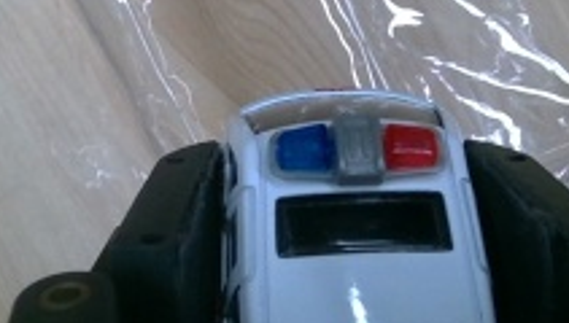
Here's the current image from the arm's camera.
<question>Which is nearer in depth, the white toy police car seen at (357,294) or the spot at (141,133)?</question>
<answer>the white toy police car seen at (357,294)</answer>
<question>Tell me the distance from the camera to the spot at (254,170). Use meters.</question>
<answer>around 0.086 meters</answer>
<question>How far from the camera would you say the spot at (6,57) is? Use meters.</question>
<answer>around 0.238 meters</answer>
<question>How far from the white toy police car seen at (357,294) is the spot at (292,149)? Use meters.</question>
<answer>around 0.024 meters</answer>
<question>What's the range from the camera to the spot at (416,111)? Use meters.</question>
<answer>around 0.095 meters</answer>
<question>Distance of the spot at (292,149) from the lens? Use meters.</question>
<answer>around 0.087 meters</answer>
<question>Depth of the spot at (128,162) from the viewer? Use meters.</question>
<answer>around 0.242 meters</answer>
